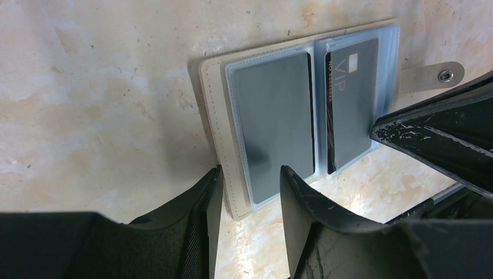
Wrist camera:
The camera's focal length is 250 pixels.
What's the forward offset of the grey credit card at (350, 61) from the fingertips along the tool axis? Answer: 0.065 meters
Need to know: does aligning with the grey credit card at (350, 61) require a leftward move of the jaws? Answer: no
